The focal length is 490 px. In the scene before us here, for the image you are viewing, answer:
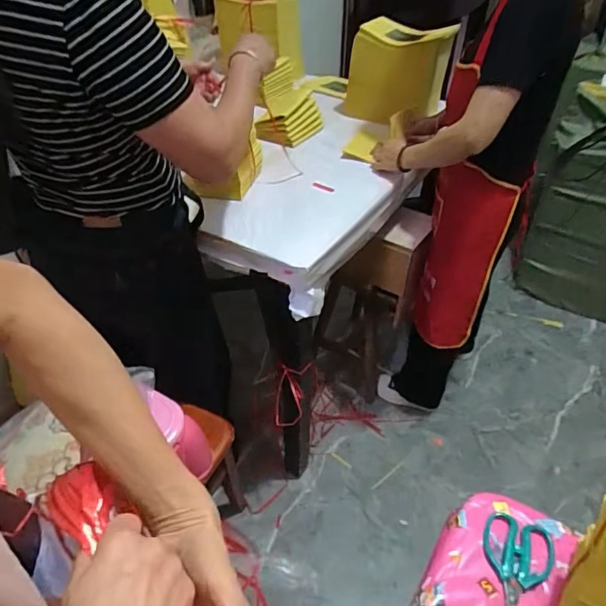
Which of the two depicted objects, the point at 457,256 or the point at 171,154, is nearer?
the point at 171,154

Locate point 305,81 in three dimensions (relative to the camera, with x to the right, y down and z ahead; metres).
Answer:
(0.006, -0.682, 1.518)

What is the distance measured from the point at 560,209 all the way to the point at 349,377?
3.081 ft

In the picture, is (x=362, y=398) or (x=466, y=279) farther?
(x=362, y=398)

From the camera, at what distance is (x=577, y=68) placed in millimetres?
1755

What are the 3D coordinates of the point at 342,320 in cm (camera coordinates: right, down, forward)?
(14.0, 6.3, 170.7)

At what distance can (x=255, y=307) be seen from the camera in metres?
1.668

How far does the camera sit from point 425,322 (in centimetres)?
136.7

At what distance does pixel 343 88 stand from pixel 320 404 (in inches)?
39.10

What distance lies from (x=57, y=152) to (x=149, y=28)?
23.3cm

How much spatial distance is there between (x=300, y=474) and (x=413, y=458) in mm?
351

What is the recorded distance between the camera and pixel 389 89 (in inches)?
53.21

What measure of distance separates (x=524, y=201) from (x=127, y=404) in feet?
3.337

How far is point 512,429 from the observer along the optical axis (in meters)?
1.560

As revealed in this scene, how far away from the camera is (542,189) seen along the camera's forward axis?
1.716 metres

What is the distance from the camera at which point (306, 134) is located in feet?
4.234

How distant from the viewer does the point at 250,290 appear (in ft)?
5.398

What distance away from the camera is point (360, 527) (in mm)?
1349

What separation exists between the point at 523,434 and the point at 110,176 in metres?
1.412

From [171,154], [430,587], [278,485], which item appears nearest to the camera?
[430,587]

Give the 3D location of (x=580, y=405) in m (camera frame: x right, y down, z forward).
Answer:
(0.919, 0.341, 1.614)

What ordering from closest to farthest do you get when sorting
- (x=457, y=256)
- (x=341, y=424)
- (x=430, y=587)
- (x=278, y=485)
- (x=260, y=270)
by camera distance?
1. (x=430, y=587)
2. (x=260, y=270)
3. (x=457, y=256)
4. (x=278, y=485)
5. (x=341, y=424)

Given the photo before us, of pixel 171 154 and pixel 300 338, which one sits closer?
pixel 171 154
